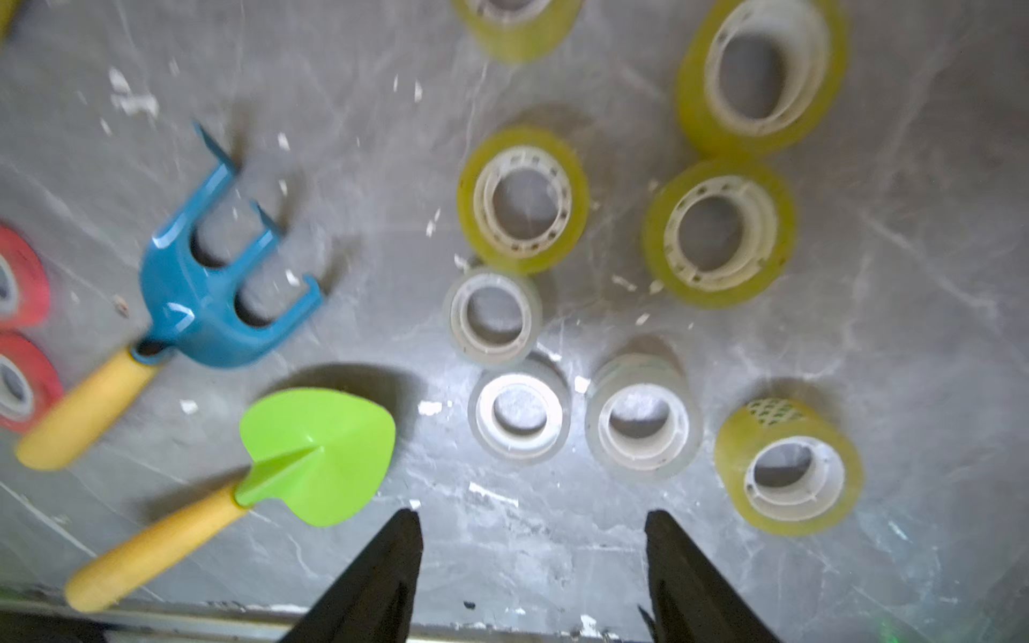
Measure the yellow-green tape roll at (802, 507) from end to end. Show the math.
True span: about 4.7 cm
Endpoints: (743, 517), (826, 422)
Span in pixels = sqrt((826 - 743)^2 + (517 - 422)^2) = 126 px
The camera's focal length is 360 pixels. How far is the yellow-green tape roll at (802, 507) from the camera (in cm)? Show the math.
Depth = focal length * true span / span in pixels = 360 * 4.7 / 126 = 13.4 cm
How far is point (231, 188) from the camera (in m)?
0.166
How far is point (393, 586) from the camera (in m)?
0.079
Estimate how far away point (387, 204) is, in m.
0.158
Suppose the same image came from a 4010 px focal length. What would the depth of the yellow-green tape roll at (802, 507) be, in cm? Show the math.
Depth = focal length * true span / span in pixels = 4010 * 4.7 / 126 = 149.6 cm
